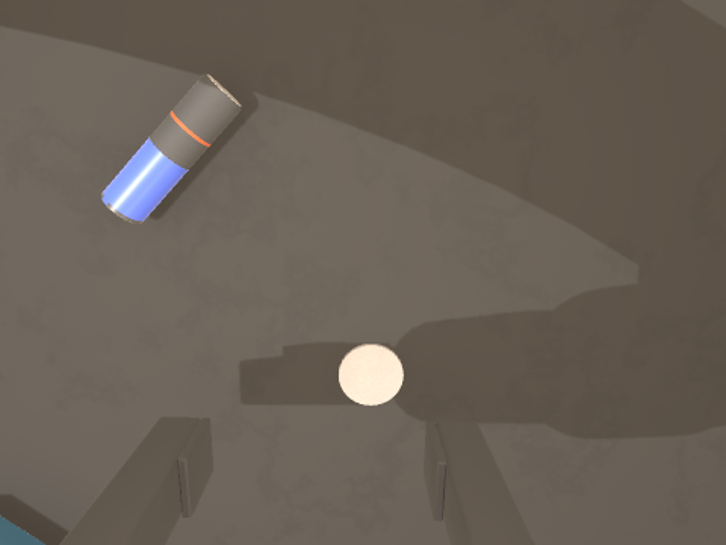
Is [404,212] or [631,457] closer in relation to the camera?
[404,212]

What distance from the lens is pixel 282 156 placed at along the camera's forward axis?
14.6cm

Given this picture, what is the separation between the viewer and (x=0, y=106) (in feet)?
0.461

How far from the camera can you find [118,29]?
0.448 ft

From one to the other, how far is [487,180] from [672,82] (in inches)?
2.55

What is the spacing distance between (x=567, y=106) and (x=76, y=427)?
207mm

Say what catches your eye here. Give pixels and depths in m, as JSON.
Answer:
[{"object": "coin", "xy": [371, 374], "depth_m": 0.160}, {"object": "battery", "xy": [171, 150], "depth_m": 0.131}]

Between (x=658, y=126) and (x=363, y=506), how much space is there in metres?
0.171

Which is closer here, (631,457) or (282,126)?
(282,126)

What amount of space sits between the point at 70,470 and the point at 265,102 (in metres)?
0.155

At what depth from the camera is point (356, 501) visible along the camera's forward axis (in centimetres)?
17.4

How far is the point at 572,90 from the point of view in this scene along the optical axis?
0.471 ft

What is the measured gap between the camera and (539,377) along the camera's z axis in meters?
0.164

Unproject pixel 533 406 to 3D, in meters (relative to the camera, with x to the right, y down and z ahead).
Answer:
(0.063, 0.050, 0.167)

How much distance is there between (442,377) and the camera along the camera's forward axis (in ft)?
0.536

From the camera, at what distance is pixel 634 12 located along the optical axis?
13.9cm

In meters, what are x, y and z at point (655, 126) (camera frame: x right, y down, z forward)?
(0.095, -0.047, 0.146)
